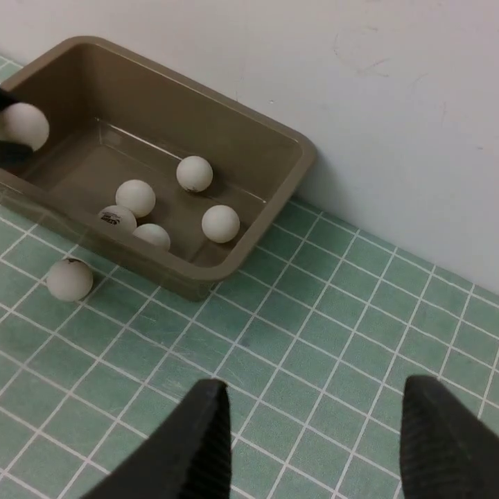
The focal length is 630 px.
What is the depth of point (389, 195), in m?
0.681
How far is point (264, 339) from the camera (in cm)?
61.4
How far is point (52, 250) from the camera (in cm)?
62.6
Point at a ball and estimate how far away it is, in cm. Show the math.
Location: (220, 222)
Edge pixels: (220, 205), (220, 243)
Span in pixels = 243 − 205 = 38 px
Actual span ≈ 3.9 cm
Depth = focal length × actual span / span in pixels = 630 × 3.9 / 38 = 64.7 cm
